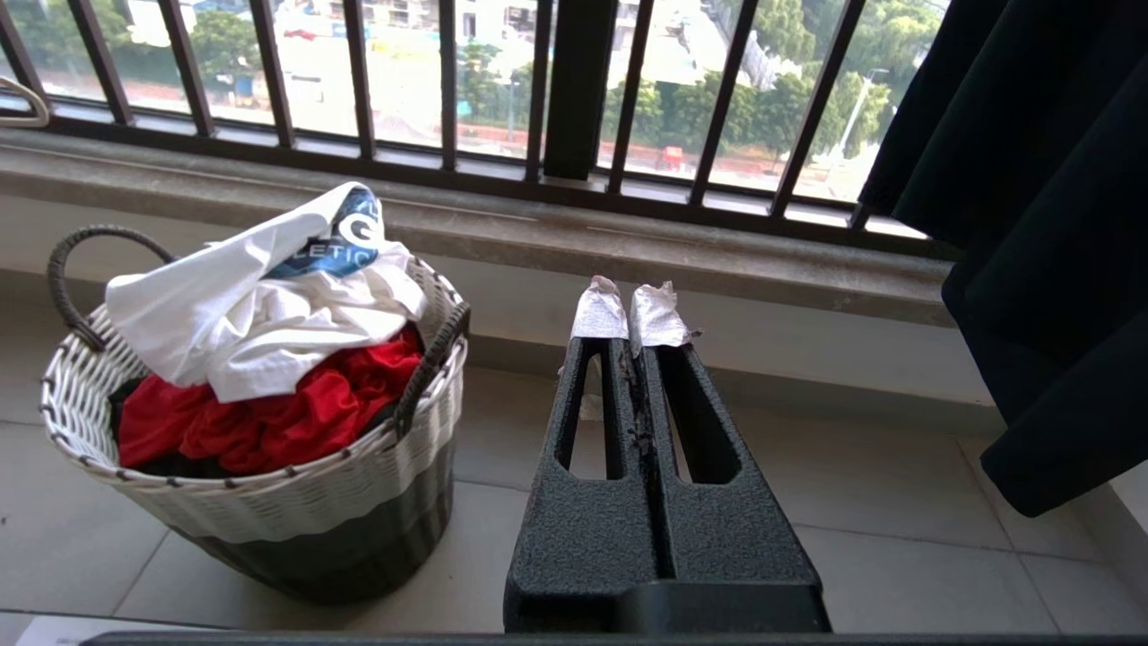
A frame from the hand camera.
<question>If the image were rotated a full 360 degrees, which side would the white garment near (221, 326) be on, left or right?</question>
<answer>Left</answer>
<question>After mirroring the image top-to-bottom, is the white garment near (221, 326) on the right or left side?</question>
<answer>Left</answer>
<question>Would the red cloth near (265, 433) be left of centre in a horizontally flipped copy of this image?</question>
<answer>No</answer>
